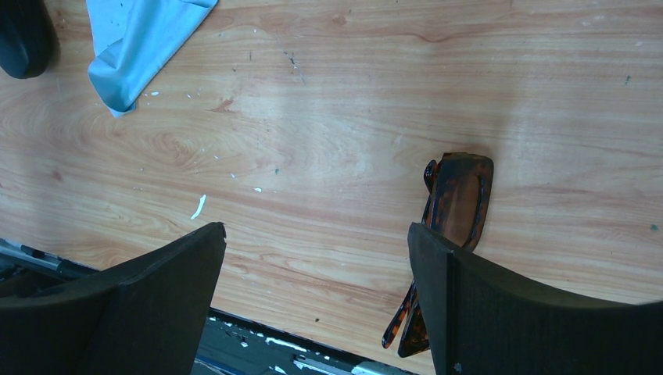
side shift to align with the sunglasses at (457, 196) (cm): right: 8.1
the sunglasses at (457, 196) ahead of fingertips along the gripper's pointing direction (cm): 4.0
